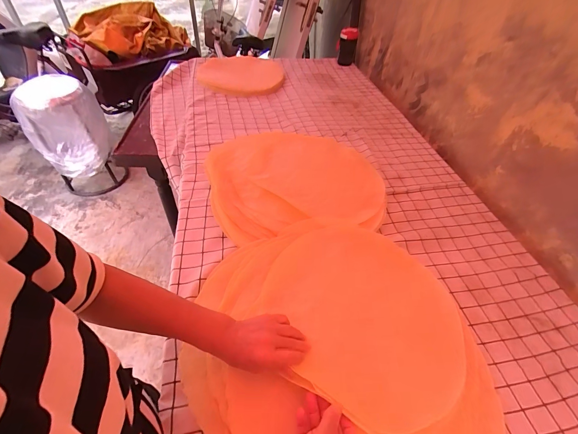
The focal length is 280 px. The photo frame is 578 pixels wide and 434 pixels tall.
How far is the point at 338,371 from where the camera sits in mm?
429

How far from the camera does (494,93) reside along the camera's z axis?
2.605 ft

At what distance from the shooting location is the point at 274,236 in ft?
1.97

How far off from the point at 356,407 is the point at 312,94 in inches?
41.79

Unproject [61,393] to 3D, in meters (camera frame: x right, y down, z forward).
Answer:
(-0.150, 0.116, 0.182)

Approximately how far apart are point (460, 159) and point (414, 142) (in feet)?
0.58

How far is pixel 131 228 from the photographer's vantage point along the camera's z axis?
63.57 inches

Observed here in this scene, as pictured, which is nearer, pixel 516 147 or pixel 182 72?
pixel 516 147

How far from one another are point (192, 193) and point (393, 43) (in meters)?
1.16

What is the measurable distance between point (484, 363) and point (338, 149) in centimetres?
62.1

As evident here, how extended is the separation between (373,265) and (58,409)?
1.635 feet

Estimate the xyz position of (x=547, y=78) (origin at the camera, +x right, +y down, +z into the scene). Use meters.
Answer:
(0.618, -0.331, 0.661)

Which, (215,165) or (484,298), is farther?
(215,165)

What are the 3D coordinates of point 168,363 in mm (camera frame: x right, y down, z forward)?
(-191, 232, 439)

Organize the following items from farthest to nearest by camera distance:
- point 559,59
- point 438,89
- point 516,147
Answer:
1. point 438,89
2. point 516,147
3. point 559,59

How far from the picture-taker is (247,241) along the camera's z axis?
0.59 meters

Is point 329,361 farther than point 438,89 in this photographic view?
No

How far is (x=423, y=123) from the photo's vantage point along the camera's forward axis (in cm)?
109.6

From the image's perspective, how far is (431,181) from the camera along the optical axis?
31.51 inches

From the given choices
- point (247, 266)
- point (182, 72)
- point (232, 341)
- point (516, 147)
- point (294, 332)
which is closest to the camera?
point (232, 341)

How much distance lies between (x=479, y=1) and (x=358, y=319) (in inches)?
38.29

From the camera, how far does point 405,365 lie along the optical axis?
0.45m

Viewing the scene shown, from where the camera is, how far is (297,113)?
3.350 ft
